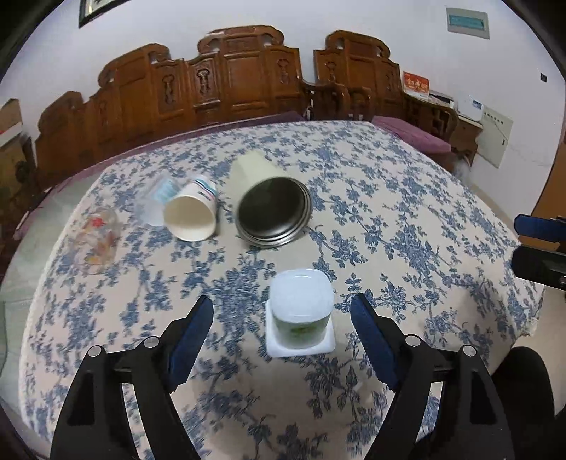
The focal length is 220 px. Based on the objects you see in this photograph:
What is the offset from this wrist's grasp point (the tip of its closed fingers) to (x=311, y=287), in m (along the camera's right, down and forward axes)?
(0.021, 0.000, 0.025)

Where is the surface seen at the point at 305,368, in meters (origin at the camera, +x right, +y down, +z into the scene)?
(0.019, 0.112, 0.166)

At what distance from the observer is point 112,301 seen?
20.8cm

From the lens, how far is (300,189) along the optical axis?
9.33 inches

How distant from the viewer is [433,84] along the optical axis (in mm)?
1171

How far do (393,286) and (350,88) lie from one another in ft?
3.179

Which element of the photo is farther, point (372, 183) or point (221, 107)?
point (221, 107)

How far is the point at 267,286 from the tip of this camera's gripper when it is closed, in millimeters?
101

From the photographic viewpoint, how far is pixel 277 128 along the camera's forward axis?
24.12 inches

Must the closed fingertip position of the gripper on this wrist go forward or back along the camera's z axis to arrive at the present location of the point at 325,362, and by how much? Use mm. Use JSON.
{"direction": "forward", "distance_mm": 38}

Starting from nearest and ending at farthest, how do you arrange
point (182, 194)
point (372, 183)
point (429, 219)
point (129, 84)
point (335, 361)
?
point (335, 361) < point (182, 194) < point (429, 219) < point (372, 183) < point (129, 84)

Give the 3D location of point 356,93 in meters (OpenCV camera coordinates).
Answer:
(0.339, -0.674, 0.789)

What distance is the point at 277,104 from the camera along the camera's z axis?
3.781ft

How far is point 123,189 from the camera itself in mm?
412

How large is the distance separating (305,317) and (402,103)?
179.7cm

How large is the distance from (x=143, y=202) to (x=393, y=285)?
0.359 meters

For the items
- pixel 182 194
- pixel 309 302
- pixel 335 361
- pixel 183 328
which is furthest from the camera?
pixel 182 194

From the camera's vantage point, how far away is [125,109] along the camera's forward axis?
2.979 feet

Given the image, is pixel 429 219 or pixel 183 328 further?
pixel 429 219

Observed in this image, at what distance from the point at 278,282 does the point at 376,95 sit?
1645 millimetres

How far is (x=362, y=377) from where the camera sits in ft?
0.508

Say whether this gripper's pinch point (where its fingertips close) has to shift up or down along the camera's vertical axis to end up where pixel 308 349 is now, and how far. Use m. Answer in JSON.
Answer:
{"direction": "down", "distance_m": 0.063}

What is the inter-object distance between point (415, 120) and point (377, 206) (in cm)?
141.7

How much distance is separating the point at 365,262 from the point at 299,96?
1.295 metres

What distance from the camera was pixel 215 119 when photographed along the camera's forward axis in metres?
1.117

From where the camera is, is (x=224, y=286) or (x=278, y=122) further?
(x=278, y=122)

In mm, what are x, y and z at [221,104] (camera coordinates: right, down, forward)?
(-368, -812, 1078)
